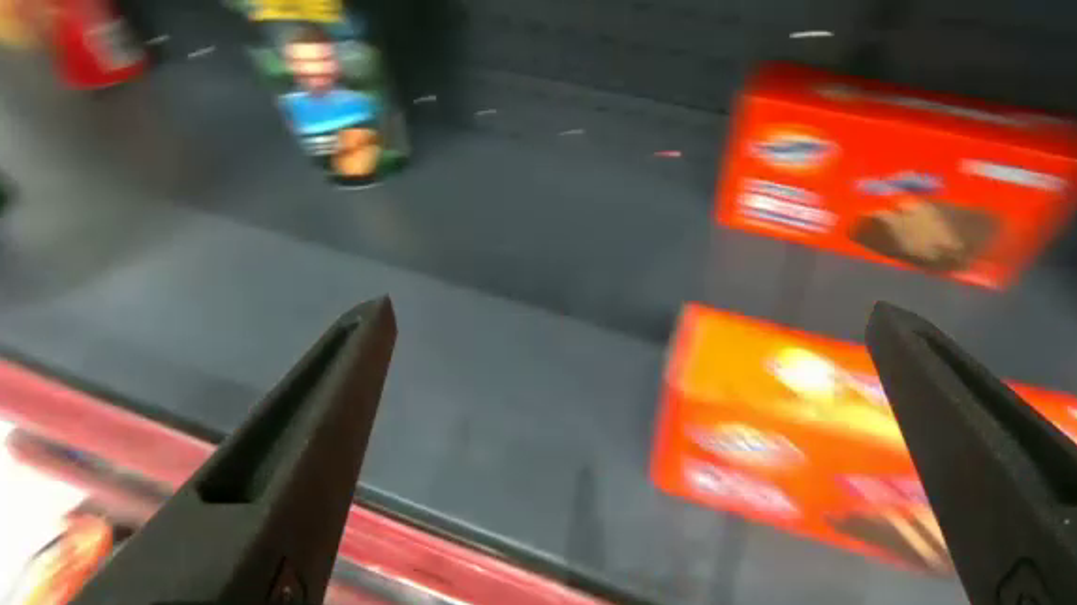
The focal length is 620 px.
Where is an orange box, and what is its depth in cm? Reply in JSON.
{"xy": [891, 175], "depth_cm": 37.1}
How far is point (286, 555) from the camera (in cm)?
7.8
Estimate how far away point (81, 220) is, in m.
0.42
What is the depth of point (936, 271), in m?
0.41
